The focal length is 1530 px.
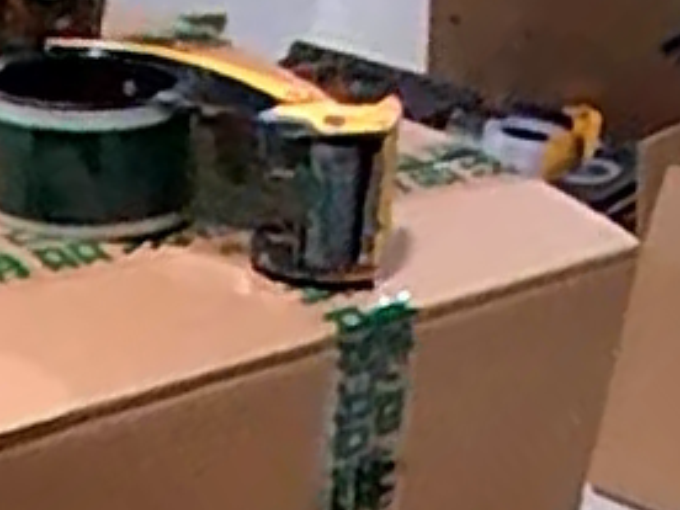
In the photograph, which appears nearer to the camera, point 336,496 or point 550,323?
point 336,496

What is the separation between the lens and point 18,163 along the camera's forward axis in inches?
24.34

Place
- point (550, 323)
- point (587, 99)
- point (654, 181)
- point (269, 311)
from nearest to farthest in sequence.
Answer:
point (269, 311), point (550, 323), point (654, 181), point (587, 99)

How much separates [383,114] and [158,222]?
0.101 metres

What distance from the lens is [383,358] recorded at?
0.599 m

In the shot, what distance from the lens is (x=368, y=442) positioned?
1.984 ft

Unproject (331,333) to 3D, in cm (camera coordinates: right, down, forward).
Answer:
(-0.3, 3.0, 57.6)

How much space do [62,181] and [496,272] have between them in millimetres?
234

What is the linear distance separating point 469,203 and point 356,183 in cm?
17.0

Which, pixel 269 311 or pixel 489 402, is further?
pixel 489 402

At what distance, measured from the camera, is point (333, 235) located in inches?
23.56

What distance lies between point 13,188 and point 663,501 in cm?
93.5

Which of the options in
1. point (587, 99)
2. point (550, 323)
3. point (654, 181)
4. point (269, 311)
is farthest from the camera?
point (587, 99)

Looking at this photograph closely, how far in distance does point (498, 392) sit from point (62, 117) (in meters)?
0.276

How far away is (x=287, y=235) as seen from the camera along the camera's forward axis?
585 mm

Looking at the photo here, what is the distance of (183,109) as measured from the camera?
0.608 m

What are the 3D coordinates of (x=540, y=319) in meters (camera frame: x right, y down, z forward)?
(0.097, 0.031, 0.739)

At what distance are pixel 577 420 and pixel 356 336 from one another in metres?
0.202

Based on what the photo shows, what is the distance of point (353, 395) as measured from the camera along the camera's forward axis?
1.942 ft

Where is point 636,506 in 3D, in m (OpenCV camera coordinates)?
(0.275, 0.233, 1.419)

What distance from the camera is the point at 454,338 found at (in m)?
0.773

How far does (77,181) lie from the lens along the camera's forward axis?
61.5cm
